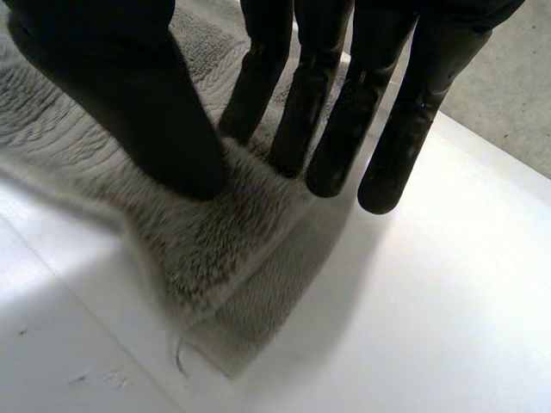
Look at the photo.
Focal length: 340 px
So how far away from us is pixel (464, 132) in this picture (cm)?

46.8 cm.

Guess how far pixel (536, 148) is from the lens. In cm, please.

46.3 cm.

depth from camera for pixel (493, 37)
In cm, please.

44.7 cm.

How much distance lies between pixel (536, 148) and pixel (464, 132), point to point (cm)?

10.0 cm.

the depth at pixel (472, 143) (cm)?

44.7 cm.

